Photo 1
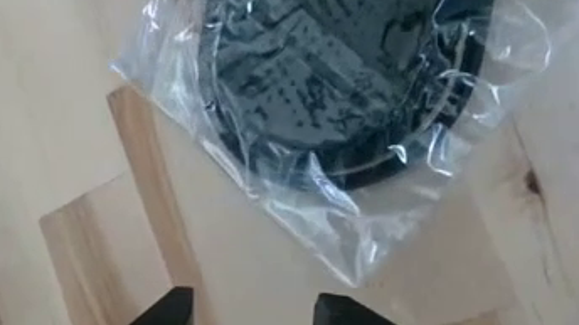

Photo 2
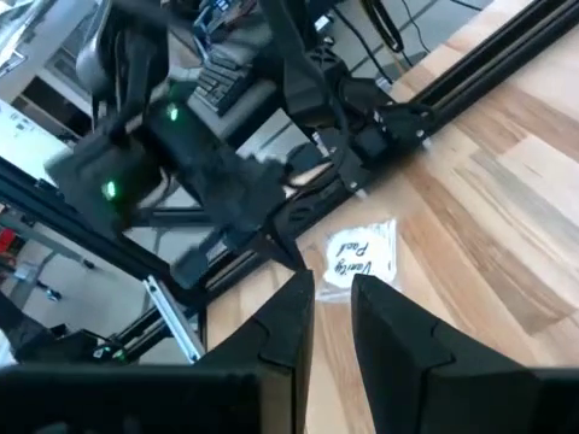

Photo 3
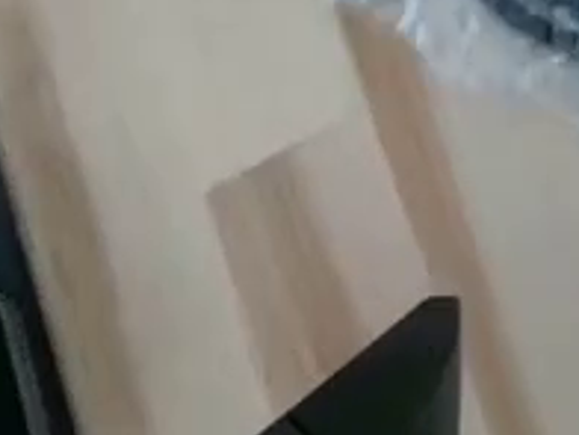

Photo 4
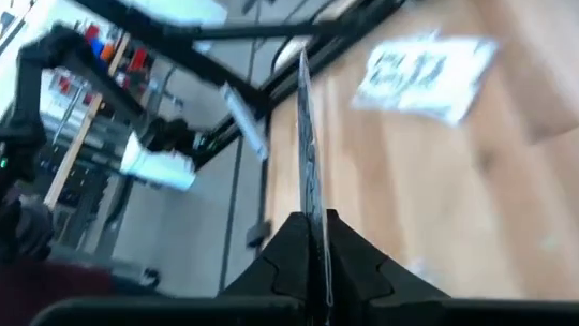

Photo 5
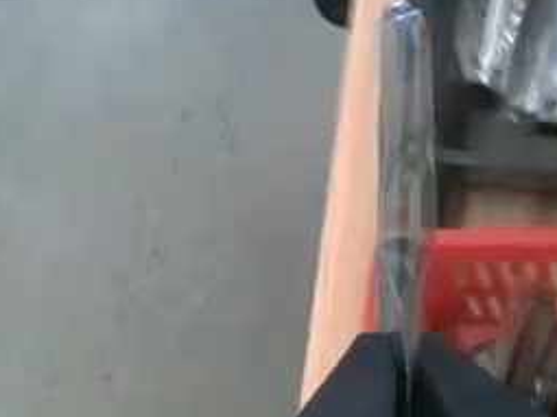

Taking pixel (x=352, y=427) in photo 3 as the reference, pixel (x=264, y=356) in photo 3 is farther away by 119 mm.
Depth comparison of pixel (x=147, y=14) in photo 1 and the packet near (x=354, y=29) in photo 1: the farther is pixel (x=147, y=14) in photo 1.
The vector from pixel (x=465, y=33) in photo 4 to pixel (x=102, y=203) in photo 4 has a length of 3416 mm.
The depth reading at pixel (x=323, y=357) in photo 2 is 422 mm.
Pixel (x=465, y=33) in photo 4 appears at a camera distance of 393 mm.
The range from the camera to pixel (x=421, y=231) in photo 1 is 140 mm.
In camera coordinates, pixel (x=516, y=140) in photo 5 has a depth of 248 mm.
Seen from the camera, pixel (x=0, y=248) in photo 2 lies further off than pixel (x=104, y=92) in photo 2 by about 3403 mm.
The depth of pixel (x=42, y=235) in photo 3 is 230 mm.
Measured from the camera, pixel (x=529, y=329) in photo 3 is 157 mm away.
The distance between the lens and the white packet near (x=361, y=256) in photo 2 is 466 mm.
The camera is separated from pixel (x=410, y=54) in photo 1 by 140 mm.
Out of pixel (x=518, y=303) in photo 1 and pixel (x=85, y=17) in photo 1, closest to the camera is pixel (x=518, y=303) in photo 1.
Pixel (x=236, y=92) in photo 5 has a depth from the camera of 1350 mm.
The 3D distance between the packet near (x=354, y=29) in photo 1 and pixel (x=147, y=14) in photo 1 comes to 66 mm.
